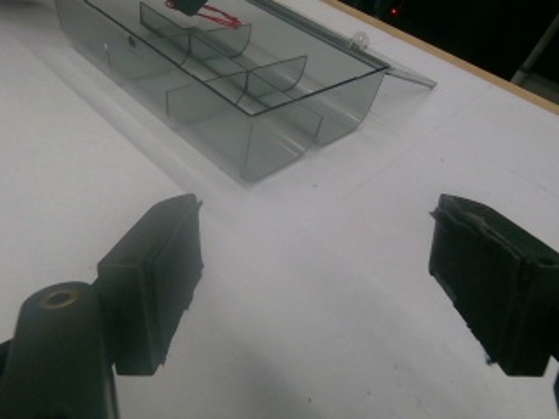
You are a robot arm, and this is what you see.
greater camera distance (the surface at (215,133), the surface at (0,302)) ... surface at (215,133)
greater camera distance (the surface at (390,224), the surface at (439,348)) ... surface at (390,224)
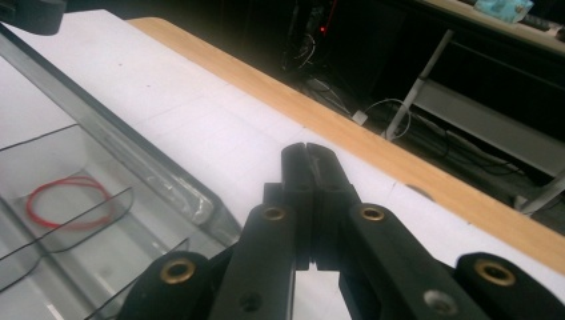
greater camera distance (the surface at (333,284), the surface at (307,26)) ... surface at (307,26)
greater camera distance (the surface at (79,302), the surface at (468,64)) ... surface at (468,64)
